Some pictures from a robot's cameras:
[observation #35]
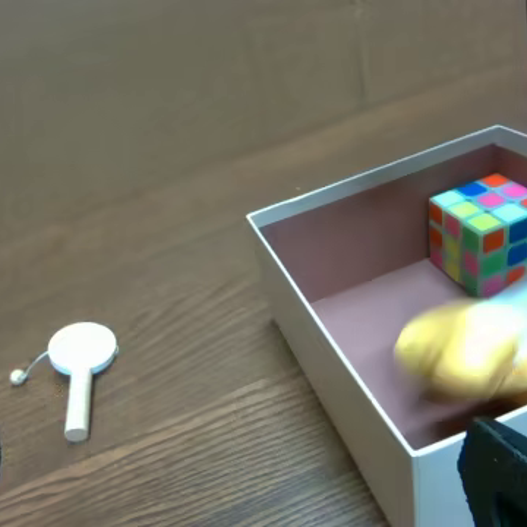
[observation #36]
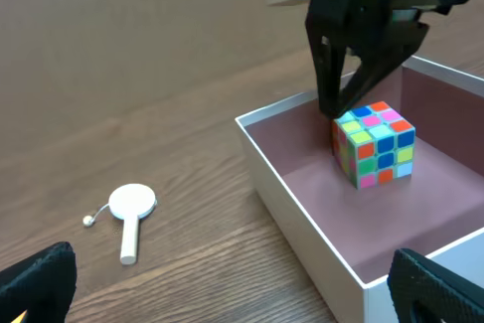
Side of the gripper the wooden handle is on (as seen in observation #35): left
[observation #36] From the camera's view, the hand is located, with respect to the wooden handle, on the right.
